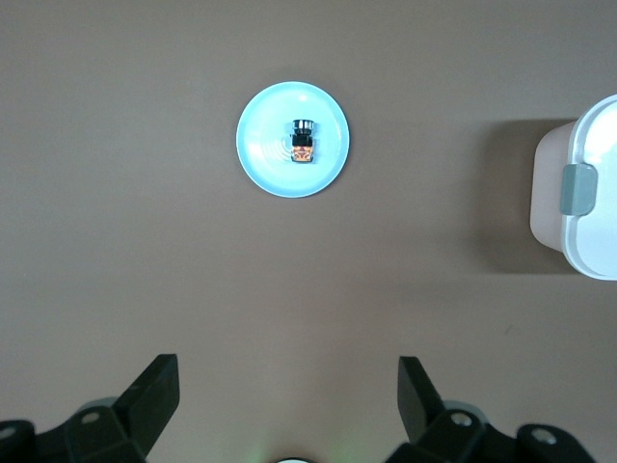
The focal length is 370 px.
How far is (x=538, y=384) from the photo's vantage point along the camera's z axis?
2.192ft

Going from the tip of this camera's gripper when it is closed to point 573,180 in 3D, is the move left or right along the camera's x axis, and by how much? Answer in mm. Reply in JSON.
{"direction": "right", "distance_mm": 341}

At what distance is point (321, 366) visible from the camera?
26.82 inches

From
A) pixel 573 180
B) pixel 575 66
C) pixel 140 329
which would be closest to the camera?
pixel 573 180

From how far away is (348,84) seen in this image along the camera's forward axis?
0.610 m

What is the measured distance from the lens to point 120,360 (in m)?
0.696

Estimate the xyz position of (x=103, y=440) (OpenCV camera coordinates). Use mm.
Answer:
(-52, 52, 93)

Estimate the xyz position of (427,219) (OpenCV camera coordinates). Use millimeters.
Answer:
(197, -28, 636)

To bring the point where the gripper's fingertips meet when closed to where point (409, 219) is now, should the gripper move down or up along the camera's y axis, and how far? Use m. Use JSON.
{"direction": "up", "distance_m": 0.090}

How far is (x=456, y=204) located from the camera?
0.630 m

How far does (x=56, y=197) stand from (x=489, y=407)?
868 millimetres

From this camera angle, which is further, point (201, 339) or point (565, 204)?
point (201, 339)

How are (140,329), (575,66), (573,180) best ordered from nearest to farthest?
(573,180) → (575,66) → (140,329)

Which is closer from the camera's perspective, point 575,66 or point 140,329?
point 575,66

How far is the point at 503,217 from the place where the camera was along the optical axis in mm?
630

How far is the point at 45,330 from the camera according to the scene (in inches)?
27.33

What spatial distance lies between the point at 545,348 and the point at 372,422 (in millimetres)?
337

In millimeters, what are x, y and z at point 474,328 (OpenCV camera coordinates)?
(289, 164, 659)

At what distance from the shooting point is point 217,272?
2.180ft

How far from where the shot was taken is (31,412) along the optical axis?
71.9 centimetres

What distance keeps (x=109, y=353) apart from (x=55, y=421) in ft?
0.605

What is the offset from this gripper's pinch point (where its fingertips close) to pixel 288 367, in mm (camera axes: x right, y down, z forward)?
(-32, 179, 520)

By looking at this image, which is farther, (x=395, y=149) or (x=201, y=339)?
(x=201, y=339)

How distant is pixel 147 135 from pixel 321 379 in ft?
1.739

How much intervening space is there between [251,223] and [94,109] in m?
0.329

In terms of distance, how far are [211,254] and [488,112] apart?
0.524m

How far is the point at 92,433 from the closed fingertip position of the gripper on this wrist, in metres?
0.083
